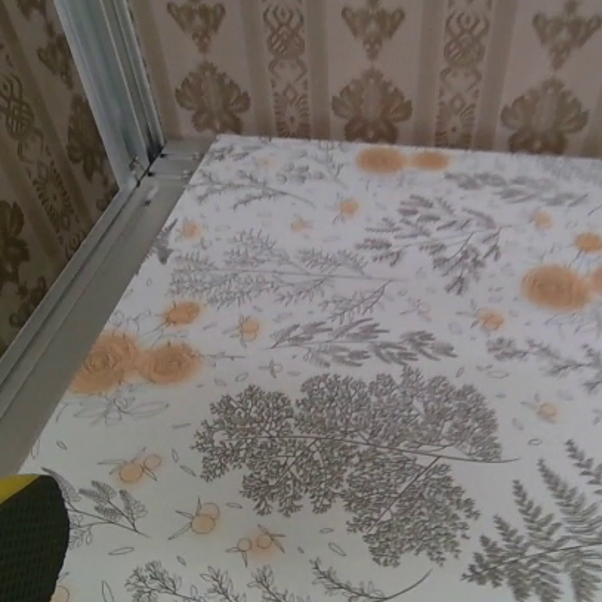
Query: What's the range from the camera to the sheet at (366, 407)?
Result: The photo places the sheet at (366, 407) at a depth of 30.9 cm.
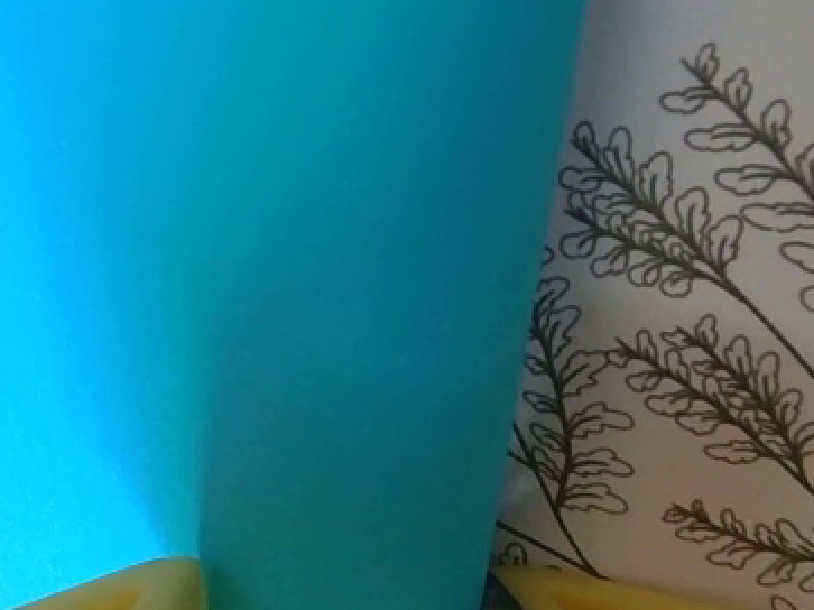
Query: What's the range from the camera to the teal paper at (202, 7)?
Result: The photo places the teal paper at (202, 7) at a depth of 7.4 cm.
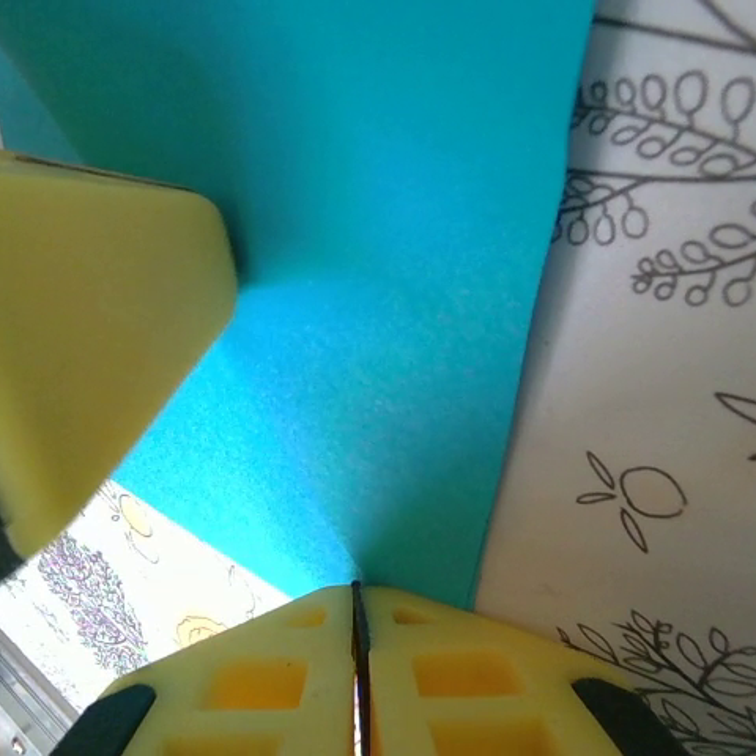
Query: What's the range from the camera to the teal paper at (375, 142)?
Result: The photo places the teal paper at (375, 142) at a depth of 6.1 cm.
